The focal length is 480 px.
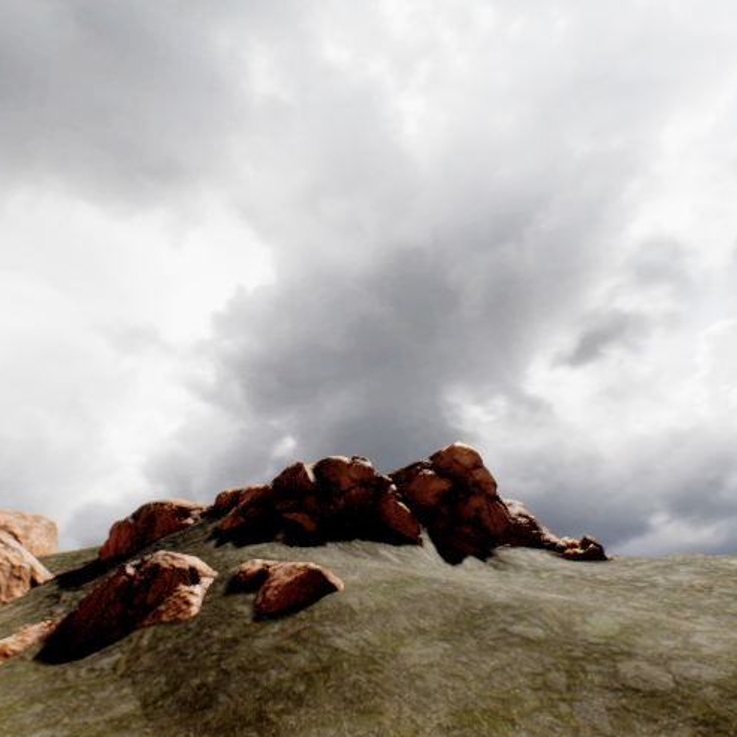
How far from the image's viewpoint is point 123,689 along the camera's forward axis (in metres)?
13.4

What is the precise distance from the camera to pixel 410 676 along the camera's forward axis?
1231cm

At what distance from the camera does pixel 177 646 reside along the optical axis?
49.3ft

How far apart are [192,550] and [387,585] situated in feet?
40.2

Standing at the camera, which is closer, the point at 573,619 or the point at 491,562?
the point at 573,619

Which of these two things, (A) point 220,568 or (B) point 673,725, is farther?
(A) point 220,568

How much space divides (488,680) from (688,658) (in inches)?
217

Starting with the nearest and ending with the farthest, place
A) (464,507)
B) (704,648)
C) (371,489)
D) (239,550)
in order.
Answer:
(704,648), (239,550), (371,489), (464,507)

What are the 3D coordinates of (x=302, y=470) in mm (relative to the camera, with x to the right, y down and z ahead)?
(-4059, 6486, 28648)

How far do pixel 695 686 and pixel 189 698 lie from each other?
12631 millimetres

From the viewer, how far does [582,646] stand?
46.1 feet

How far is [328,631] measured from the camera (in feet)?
46.3

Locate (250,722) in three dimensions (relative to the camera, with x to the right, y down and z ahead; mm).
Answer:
(-2721, 8210, 10654)

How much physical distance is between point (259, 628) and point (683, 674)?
38.3 feet

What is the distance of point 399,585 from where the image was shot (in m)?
18.0

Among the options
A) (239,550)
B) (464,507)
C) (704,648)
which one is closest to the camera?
(704,648)

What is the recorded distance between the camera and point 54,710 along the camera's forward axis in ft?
41.6

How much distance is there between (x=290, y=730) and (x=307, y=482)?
713 inches

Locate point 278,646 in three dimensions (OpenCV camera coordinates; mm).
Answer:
(-2644, 8245, 13654)

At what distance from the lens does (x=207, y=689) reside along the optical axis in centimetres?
1224

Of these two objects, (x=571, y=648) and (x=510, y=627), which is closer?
(x=571, y=648)

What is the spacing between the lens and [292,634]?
46.3ft

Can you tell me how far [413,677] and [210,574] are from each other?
36.6 ft
